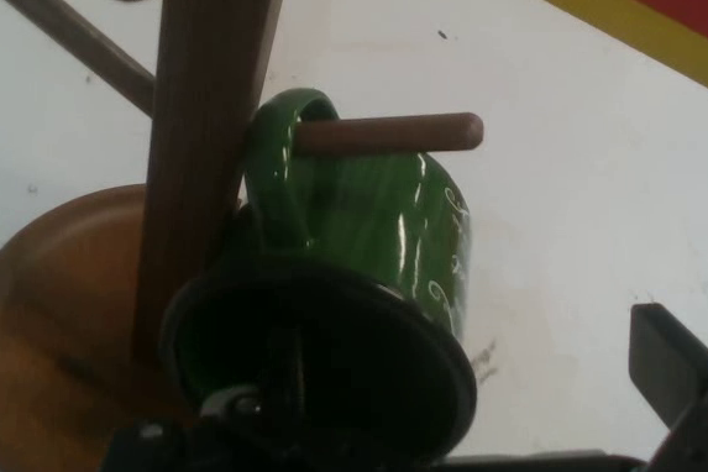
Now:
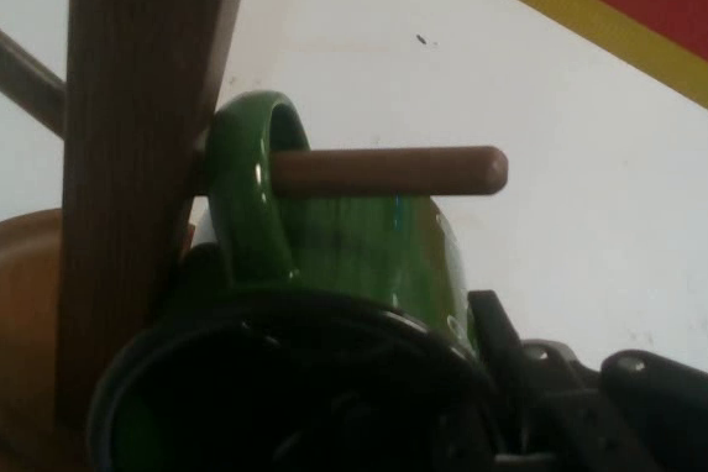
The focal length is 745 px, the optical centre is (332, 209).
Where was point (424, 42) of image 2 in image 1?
[445, 37]
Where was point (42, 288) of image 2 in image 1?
[117, 250]
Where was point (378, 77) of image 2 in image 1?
[402, 70]
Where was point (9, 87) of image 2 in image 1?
[108, 77]
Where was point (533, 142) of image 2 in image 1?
[545, 127]
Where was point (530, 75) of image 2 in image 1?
[545, 66]
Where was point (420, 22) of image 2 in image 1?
[443, 19]
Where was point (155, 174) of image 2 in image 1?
[217, 141]
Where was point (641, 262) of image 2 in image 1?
[645, 234]
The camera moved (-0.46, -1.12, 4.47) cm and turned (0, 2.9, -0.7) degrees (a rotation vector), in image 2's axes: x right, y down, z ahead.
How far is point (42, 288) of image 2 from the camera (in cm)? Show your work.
Same point in image 1: (117, 250)
Lens distortion: small
Corrected for the turn = (117, 250) rotated by (0, -2.9, 0.7) degrees = (75, 248)
Parallax in y = 248 − 288 = -40 px
Pixels from centre = 248 − 209 = 39 px
Depth = (focal length × move down − pixels from centre × move ahead) ÷ parallax = (745 × (-1.12) − 39 × 4.47) ÷ (-40) = (-834.4 − 174.33) ÷ (-40) = -1008.73 ÷ (-40) = 25.2 cm
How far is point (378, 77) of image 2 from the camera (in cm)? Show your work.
Same point in image 1: (402, 70)
Lens distortion: small
Corrected for the turn = (402, 70) rotated by (0, -2.9, 0.7) degrees = (366, 71)
Parallax in x = 366 − 378 = -12 px
Pixels from centre = 366 − 332 = 34 px
Depth = (focal length × move right − pixels from centre × move ahead) ÷ parallax = (745 × (-0.46) − 34 × 4.47) ÷ (-12) = (-342.7 − 151.98) ÷ (-12) = -494.68 ÷ (-12) = 41.2 cm
